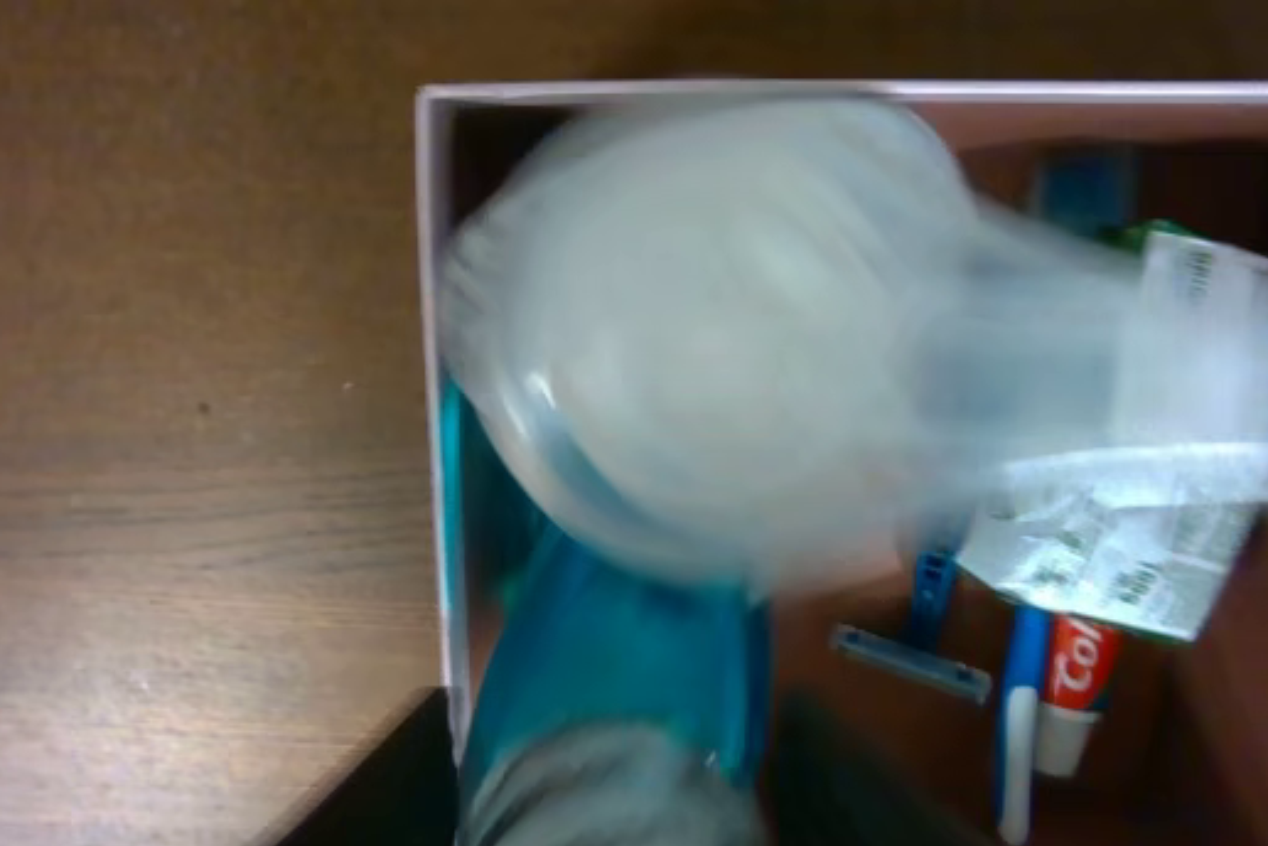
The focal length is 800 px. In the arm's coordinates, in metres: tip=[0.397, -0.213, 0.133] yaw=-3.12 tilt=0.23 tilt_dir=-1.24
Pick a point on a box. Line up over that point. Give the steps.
Box: at (1247, 783)
Where the gripper would land: (657, 445)
Gap right in the image ≈ 0.159 m
Gap up in the image ≈ -0.079 m
Image right, in the arm's axes = (cos(yaw), sin(yaw)) = (cos(-3.12), sin(-3.12)) = (-1.000, -0.022)
Image up, in the arm's axes = (-sin(yaw), cos(yaw)) = (0.022, -1.000)
Move = gap right * image right + gap up * image up = 0.159 * (-1.000, -0.022) + (-0.079) * (0.022, -1.000) = (-0.161, 0.076) m
Target = tip + move = (0.397, -0.213) + (-0.161, 0.076) = (0.236, -0.137) m
Distance to move = sqrt((-0.161)^2 + 0.076^2) = 0.178 m
Lined up already (within 0.02 m)? 0.178 >= 0.02, so no
